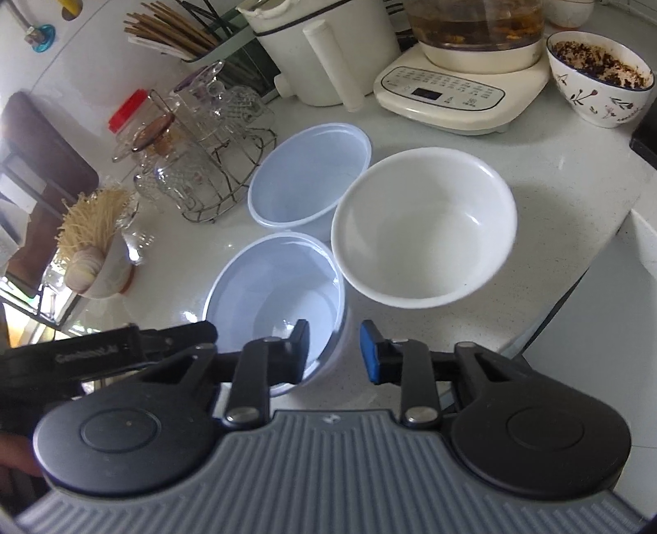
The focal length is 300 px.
Give a pixel on a white ceramic bowl, and its distance along the optical axis in millimetres. x=423, y=226, 228 millimeters
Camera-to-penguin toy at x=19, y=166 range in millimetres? No penguin toy in this image.
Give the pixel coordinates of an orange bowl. Orange bowl not found.
distance camera the spot at pixel x=200, y=16
Measure in millimetres. Approx. 356 millimeters.
